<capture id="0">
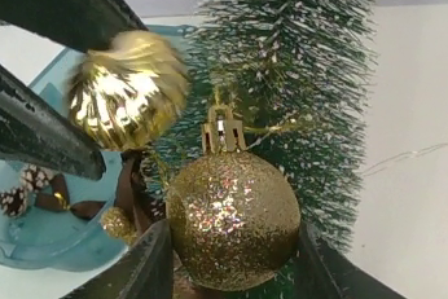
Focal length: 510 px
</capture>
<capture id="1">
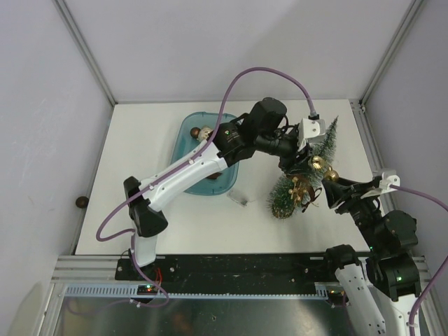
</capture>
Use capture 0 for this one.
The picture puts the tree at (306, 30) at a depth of 0.182 meters.
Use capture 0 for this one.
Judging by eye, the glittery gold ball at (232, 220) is 0.123 meters from the camera.
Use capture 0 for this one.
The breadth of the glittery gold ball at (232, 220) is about 0.033 meters.
